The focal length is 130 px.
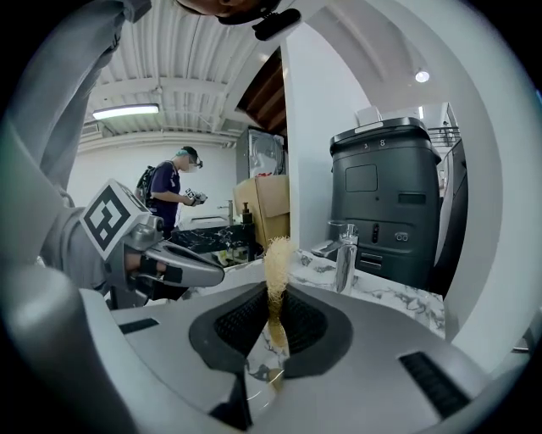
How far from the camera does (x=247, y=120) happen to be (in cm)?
228.8

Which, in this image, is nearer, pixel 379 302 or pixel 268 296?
pixel 268 296

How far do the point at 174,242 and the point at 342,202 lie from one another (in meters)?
0.946

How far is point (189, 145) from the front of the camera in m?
2.697

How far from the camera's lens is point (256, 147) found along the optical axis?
1.625m

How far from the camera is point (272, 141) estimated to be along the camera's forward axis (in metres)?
1.748

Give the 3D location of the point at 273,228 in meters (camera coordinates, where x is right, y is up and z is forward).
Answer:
(-0.002, -0.066, 0.868)

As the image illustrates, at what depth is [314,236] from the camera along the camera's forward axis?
901 millimetres

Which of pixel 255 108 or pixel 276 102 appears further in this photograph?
pixel 255 108

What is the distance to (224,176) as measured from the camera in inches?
125.69

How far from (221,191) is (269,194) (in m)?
2.763

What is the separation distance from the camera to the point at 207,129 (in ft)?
9.035

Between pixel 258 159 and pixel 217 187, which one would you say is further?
pixel 217 187

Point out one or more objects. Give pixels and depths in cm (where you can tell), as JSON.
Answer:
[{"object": "tan sponge", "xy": [277, 263]}, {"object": "chrome faucet", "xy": [345, 253], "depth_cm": 24.9}, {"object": "dark grey bin", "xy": [395, 196]}]

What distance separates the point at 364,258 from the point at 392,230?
18.5cm

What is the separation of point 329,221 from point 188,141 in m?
3.693

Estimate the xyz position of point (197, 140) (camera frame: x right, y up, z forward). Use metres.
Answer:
(-1.909, 1.982, 2.641)

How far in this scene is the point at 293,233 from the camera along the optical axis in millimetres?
864
